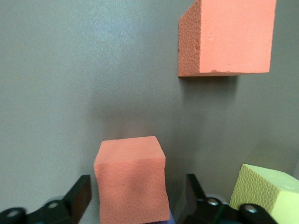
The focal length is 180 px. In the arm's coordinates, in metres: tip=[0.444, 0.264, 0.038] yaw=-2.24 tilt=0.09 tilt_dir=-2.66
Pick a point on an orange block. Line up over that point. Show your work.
Orange block: at (132, 181)
Spot straight below the gripper: (138, 178)
Gap right in the image ≈ -0.005 m
Gap up in the image ≈ 0.010 m
Image right, in the arm's axes = (cos(yaw), sin(yaw)) = (cos(-2.24), sin(-2.24)) = (-0.620, -0.784)
Image up, in the arm's axes = (-sin(yaw), cos(yaw)) = (0.784, -0.620)
Move = gap right × image right + gap up × image up = -0.005 × (-0.620, -0.784) + 0.010 × (0.784, -0.620) = (0.011, -0.002) m
Goal = tip + move = (0.444, 0.264) + (0.011, -0.002) = (0.455, 0.262) m
Length of the move = √(0.011² + (-0.002)²) = 0.011 m
Already lined up (within 0.02 m)? 0.011 < 0.02, so yes
